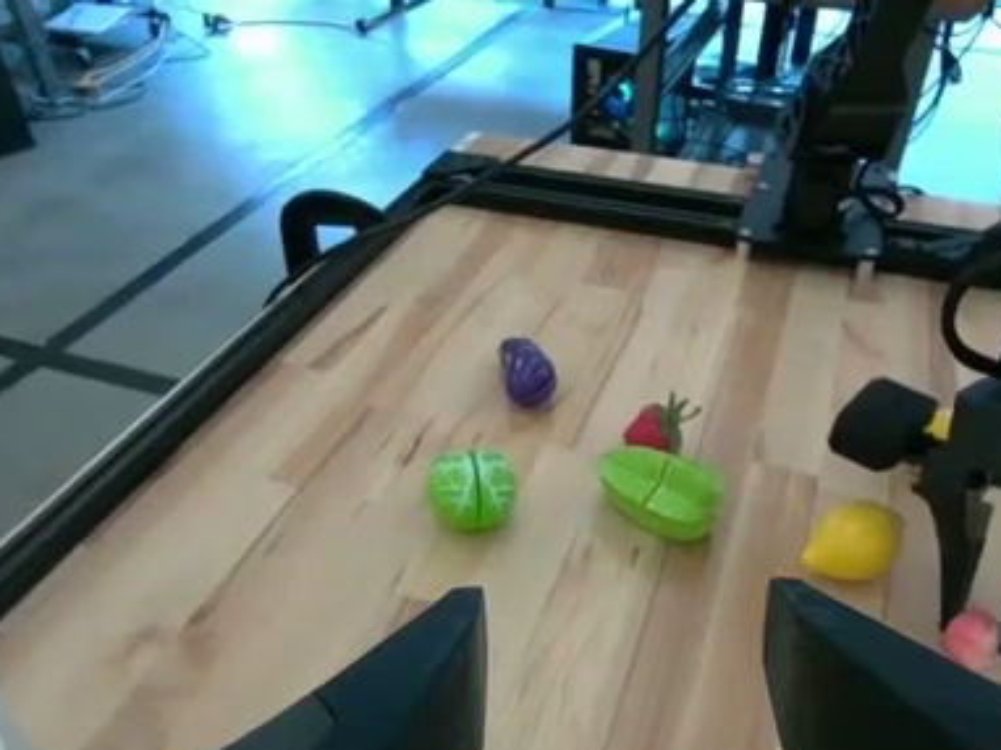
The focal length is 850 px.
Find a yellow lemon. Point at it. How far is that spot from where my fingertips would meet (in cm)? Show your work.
Where the fingertips would meet: at (622, 621), depth ≈ 11.0 cm
Yellow lemon: at (852, 552), depth ≈ 45.2 cm
Ahead = object depth - fingertip depth = 45.2 - 11.0 = 34.2 cm
Right of the fingertips ≈ 15.5 cm
Down from the fingertips ≈ 2.3 cm
Straight-line distance = √(ahead² + right² + down²) = √(34.2² + 15.5² + 2.3²) = 37.6 cm
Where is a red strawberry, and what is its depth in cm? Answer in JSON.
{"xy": [653, 428], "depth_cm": 54.1}
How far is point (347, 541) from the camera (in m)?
0.495
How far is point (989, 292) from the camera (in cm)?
72.2
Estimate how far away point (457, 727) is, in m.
0.085
